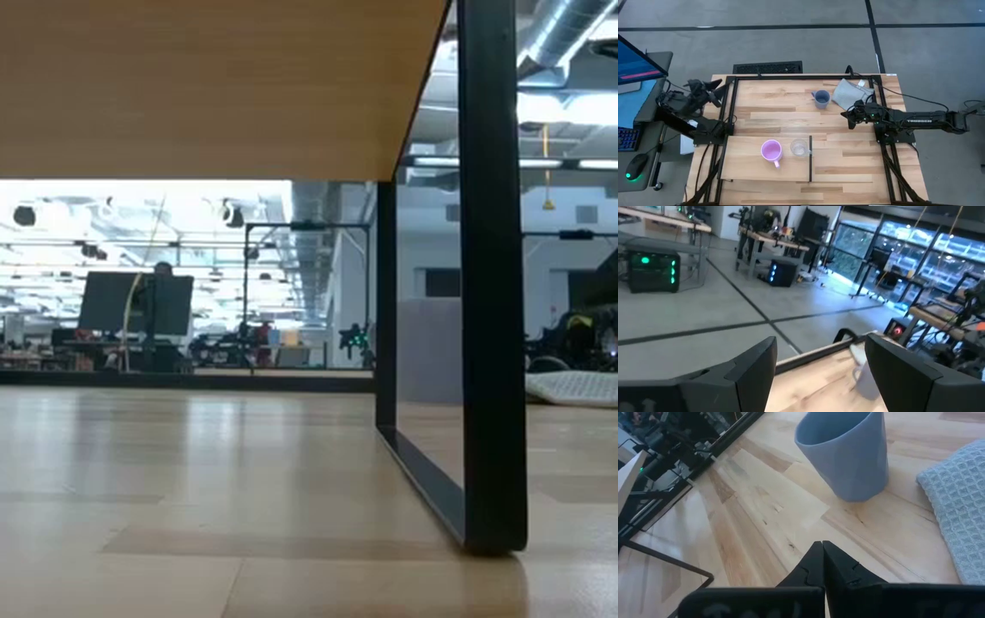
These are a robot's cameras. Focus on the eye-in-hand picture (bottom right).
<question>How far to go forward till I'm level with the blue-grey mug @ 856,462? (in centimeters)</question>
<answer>8.9 centimeters</answer>
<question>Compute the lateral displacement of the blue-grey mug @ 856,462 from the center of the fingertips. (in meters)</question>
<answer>0.042 meters right</answer>
